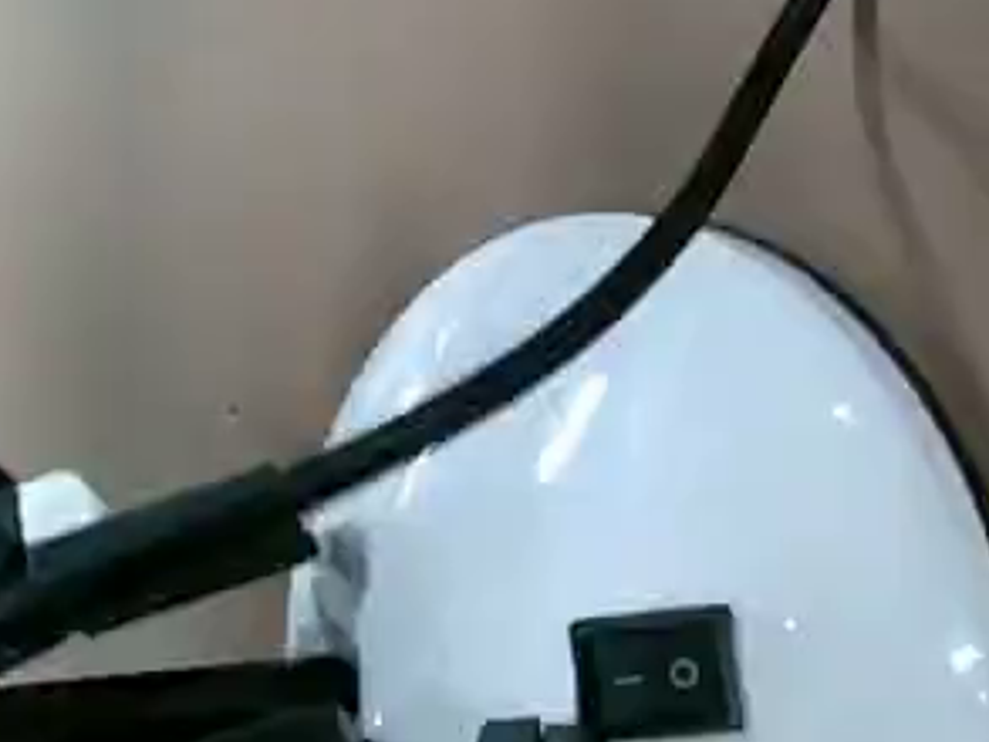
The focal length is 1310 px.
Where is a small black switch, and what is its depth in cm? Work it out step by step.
Location: (656, 672)
Edge pixels: (651, 614), (661, 732)
Size in pixels = √((661 − 651)² + (732 − 614)²) = 118 px
Actual size ≈ 1.6 cm
Depth = focal length × actual size ÷ size in pixels = 1310 × 1.6 ÷ 118 = 17.8 cm
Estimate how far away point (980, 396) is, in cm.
16.4
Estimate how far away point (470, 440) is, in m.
0.204
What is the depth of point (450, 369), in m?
0.211
